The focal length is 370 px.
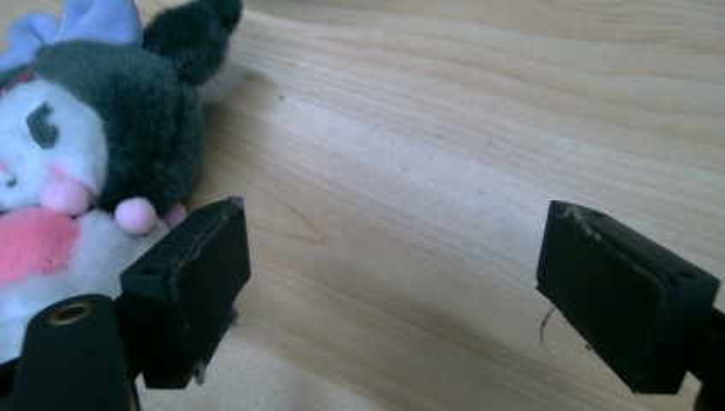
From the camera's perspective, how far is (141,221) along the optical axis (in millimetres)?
102

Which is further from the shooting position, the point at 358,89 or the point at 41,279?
the point at 358,89

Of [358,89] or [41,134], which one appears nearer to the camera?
[41,134]

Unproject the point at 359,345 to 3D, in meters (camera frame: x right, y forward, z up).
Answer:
(0.000, 0.127, -0.047)

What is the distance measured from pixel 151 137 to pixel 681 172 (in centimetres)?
18.5

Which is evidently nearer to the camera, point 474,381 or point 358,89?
point 474,381

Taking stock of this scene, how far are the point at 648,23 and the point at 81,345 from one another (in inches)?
8.65

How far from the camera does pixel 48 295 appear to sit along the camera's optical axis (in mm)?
83

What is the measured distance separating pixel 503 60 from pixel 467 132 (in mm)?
38

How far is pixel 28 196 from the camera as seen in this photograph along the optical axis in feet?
0.313

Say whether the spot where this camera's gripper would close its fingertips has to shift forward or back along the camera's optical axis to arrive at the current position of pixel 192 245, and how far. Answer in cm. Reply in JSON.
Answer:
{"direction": "back", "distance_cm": 4.0}

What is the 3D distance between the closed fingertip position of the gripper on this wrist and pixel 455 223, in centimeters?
3.6

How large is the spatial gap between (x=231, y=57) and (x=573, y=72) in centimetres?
14.4

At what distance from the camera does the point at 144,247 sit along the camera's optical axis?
4.11 inches

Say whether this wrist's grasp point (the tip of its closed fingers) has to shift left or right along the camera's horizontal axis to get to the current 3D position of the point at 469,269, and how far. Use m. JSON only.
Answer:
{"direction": "right", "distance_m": 0.030}

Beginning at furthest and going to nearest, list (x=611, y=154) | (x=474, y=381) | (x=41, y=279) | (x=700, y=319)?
(x=611, y=154) → (x=474, y=381) → (x=41, y=279) → (x=700, y=319)

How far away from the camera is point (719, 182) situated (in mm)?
140

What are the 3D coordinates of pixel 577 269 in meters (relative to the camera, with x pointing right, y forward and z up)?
(0.048, 0.083, -0.014)

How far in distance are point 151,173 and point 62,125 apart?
0.023m

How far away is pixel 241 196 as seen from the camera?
0.142 metres

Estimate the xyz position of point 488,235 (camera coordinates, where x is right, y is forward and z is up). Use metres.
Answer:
(0.047, 0.136, -0.011)

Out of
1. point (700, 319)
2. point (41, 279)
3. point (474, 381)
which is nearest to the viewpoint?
point (700, 319)

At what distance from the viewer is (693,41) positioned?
156mm

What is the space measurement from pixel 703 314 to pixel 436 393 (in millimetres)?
81

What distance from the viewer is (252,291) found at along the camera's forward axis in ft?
0.433

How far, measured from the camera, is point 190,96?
0.375 ft

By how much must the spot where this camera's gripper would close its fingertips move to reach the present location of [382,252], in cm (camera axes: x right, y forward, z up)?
(-0.1, 2.2, -0.8)
